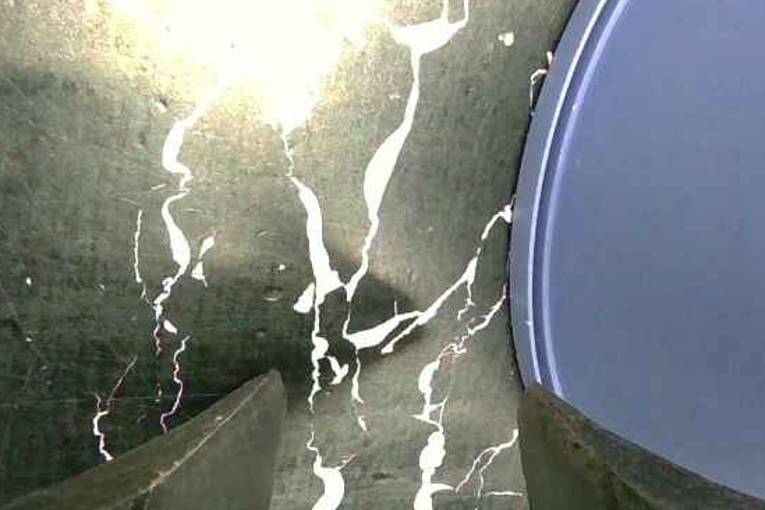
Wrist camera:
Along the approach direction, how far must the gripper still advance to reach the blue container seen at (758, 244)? The along-axis distance from the fingertips to the blue container works out to 2.1 centimetres.
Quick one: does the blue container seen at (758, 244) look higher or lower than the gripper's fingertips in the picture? The blue container seen at (758, 244) is higher in the picture.
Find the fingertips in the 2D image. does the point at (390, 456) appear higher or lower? In the 2D image, the point at (390, 456) appears lower than the fingertips.
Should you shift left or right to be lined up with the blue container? The blue container is positioned to the gripper's right.
